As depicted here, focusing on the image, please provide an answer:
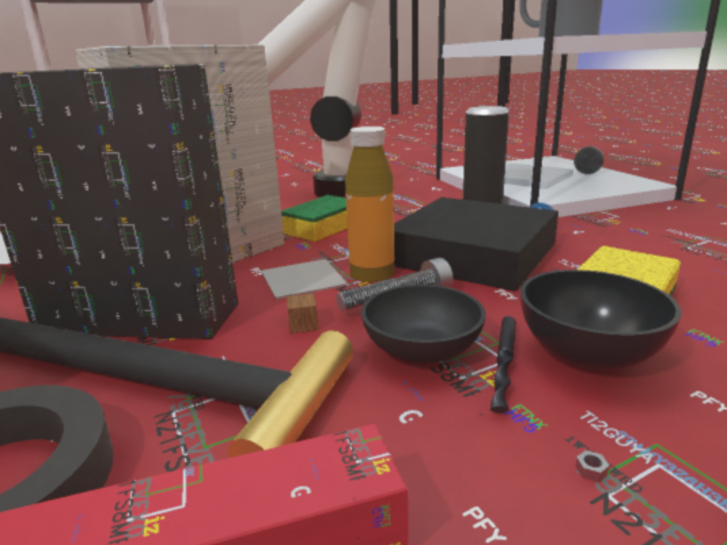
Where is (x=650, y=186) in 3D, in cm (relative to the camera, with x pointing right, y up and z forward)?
(39.5, 11.8, 69.6)

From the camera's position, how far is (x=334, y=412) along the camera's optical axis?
0.31 meters

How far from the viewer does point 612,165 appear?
91.6cm

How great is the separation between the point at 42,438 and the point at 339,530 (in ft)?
0.65

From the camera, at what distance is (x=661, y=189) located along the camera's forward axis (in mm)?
683

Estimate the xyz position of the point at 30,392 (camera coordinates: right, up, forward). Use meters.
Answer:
(-0.195, -0.070, 0.297)

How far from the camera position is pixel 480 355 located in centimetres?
36.0

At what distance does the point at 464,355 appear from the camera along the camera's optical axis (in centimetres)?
36.0

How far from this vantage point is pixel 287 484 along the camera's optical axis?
209mm

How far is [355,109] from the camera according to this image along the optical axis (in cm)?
73.6

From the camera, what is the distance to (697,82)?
63.6 cm

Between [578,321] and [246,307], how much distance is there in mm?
270

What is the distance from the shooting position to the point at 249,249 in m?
0.55

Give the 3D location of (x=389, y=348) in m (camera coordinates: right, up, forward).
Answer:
(0.017, -0.050, 0.335)
